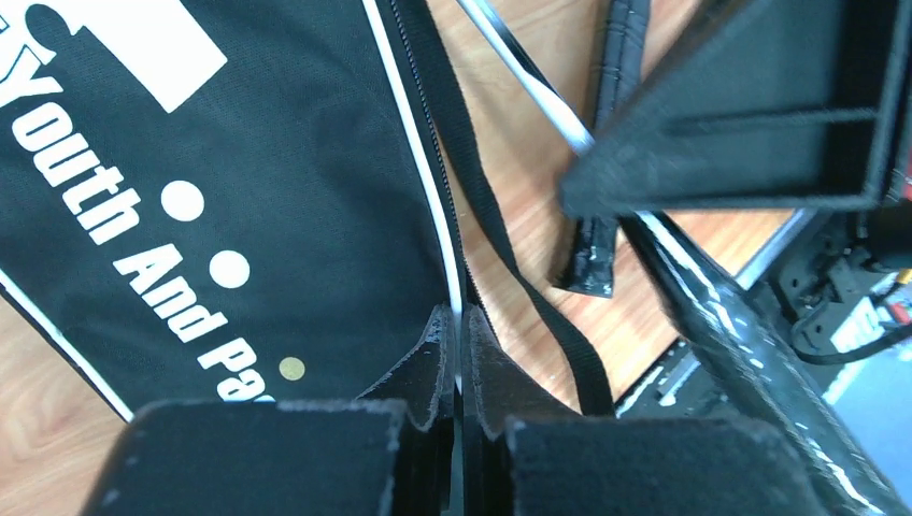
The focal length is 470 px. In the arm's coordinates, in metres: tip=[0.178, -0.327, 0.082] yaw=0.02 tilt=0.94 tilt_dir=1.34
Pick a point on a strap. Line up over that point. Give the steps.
Strap: at (438, 75)
Where the gripper would land: (424, 305)
Offset right in the image ≈ 0.009 m
Offset up in the image ≈ 0.104 m
Image right, in the arm's axes = (cos(yaw), sin(yaw)) = (cos(0.02), sin(0.02)) = (1.000, 0.020)
Image up, in the arm's axes = (-sin(yaw), cos(yaw)) = (-0.020, 1.000)
Move = offset right × image right + offset up × image up = 0.009 × (1.000, 0.020) + 0.104 × (-0.020, 1.000) = (0.007, 0.104) m
Target = tip + move = (0.178, -0.327) + (0.007, 0.104) = (0.185, -0.223) m
Length of the move = √(0.007² + 0.104²) = 0.104 m
Lined up to begin with (within 0.02 m)? 0.104 ≥ 0.02, so no
